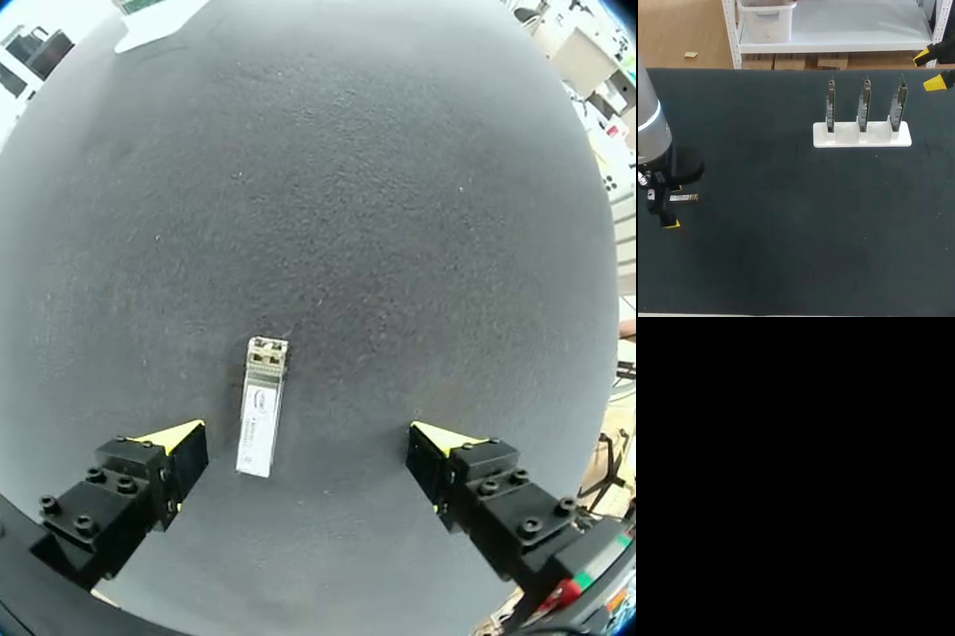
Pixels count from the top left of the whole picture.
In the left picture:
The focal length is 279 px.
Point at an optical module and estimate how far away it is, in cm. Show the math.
Position in the image: (256, 424)
Opposite edges: (241, 404), (280, 409)
Size in pixels = √((280 - 241)² + (409 - 404)²) = 39 px
True size ≈ 1.4 cm
Depth = focal length · true size / size in pixels = 279 · 1.4 / 39 = 10.0 cm
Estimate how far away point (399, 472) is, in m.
0.100
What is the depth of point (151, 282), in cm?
10.9
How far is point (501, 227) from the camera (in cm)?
10.2
